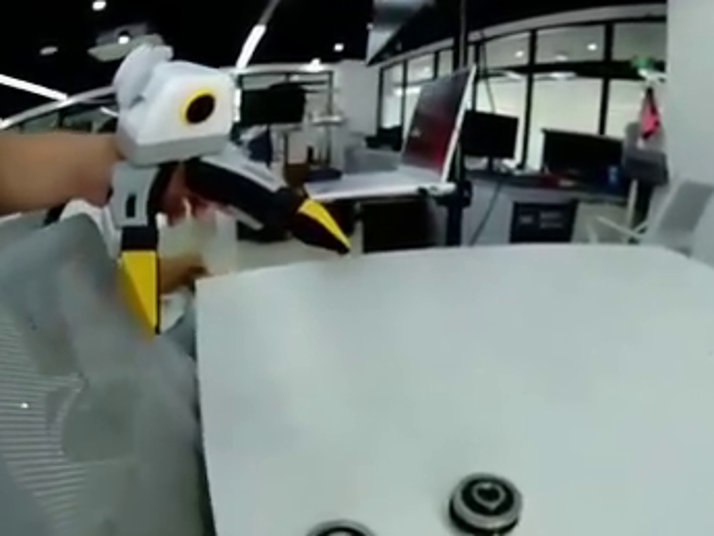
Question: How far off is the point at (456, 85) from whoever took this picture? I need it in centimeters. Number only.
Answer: 78.9

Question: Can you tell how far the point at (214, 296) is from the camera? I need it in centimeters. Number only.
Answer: 58.3

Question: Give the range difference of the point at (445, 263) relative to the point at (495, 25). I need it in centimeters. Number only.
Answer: -277.7

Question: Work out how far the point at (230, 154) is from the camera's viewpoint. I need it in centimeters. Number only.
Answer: 31.2

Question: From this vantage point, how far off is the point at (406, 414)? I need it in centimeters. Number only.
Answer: 32.5

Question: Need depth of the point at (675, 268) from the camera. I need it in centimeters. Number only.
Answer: 81.5

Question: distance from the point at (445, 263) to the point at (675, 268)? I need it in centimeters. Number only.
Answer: 58.4

